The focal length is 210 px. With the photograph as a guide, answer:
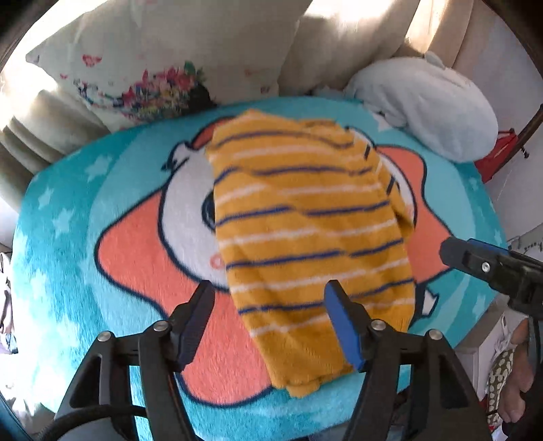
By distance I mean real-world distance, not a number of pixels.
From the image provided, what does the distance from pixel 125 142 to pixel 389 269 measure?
1.395ft

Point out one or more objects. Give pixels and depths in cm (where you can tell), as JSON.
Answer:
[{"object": "pale blue plush cushion", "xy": [424, 102], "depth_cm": 26.2}, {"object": "floral white pillow", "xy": [153, 68], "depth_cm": 16.5}, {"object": "yellow garment", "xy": [312, 237], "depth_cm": 17.7}, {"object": "round turquoise plush mat", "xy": [68, 237]}]

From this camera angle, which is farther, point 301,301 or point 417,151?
point 417,151

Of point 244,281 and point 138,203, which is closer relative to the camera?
point 244,281

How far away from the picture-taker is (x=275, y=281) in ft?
0.552

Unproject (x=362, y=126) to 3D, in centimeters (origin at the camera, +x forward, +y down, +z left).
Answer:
(33.7, -19.4, -17.7)

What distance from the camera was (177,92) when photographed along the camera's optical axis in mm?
222

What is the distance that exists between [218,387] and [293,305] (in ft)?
0.409

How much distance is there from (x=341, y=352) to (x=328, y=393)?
68 mm

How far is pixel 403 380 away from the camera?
168 mm

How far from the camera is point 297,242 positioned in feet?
0.577

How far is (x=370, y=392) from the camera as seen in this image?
0.040m

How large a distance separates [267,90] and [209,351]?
409 mm

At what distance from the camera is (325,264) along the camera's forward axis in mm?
173

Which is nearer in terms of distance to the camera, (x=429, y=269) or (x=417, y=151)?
(x=429, y=269)

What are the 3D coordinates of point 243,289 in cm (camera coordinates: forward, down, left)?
(16.7, 5.2, 2.2)

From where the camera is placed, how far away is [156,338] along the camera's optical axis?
2.39 inches

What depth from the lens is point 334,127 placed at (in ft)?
0.792
